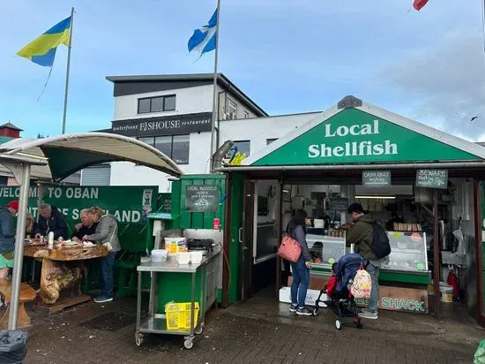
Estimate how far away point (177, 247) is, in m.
4.812
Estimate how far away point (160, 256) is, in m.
4.527
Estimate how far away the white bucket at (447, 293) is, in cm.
663.3
